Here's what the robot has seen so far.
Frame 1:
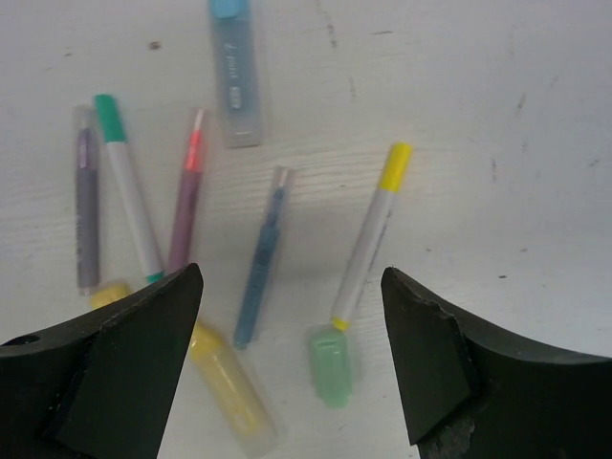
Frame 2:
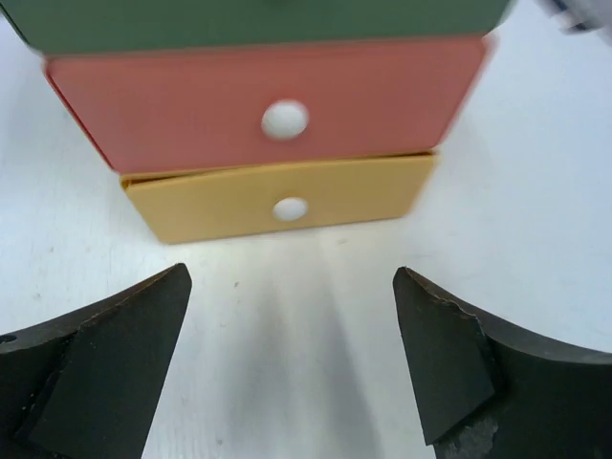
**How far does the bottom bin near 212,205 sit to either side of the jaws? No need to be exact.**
Left: 2 inches

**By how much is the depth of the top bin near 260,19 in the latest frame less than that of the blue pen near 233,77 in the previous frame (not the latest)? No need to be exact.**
4 inches

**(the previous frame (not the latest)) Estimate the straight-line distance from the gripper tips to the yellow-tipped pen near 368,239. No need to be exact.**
4 inches

